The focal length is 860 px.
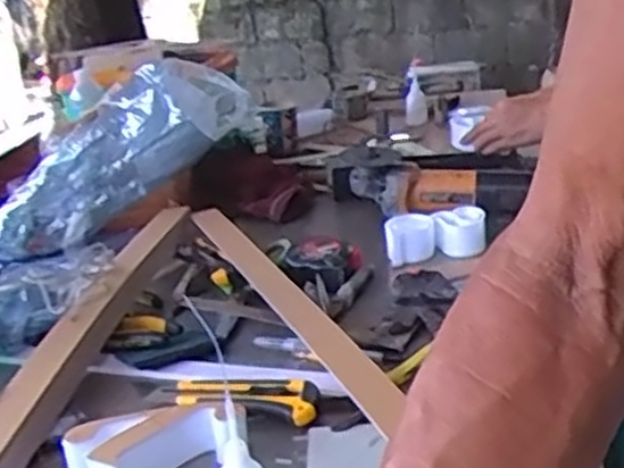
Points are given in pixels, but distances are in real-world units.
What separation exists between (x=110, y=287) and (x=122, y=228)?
1.068ft

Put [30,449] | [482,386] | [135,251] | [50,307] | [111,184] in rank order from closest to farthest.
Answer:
1. [482,386]
2. [30,449]
3. [50,307]
4. [135,251]
5. [111,184]

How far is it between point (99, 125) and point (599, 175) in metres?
0.92

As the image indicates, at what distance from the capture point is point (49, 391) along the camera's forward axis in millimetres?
752

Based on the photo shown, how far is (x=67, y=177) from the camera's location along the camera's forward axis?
113.5 cm

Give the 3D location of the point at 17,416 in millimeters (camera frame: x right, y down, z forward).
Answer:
(-241, 149, 699)

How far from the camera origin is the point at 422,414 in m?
0.34

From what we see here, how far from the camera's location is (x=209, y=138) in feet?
3.81

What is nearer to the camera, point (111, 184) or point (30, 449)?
point (30, 449)

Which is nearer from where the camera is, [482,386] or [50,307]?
[482,386]

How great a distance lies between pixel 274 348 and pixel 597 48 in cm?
57.8

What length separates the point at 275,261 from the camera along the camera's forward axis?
1038 mm

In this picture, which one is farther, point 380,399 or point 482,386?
point 380,399

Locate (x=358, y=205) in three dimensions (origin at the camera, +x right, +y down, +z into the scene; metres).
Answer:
(0.071, -0.044, 1.296)

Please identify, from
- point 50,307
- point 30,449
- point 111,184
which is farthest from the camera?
point 111,184

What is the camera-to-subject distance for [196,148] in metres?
1.17

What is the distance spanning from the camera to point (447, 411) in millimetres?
332

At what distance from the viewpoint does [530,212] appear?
0.35 metres

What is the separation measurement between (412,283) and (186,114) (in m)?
0.40

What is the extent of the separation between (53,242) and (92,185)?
0.09 m

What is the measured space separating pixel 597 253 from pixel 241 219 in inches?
36.25

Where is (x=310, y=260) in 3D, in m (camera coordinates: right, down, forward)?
(-0.001, 0.031, 0.989)

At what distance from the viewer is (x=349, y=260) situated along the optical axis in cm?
99.2
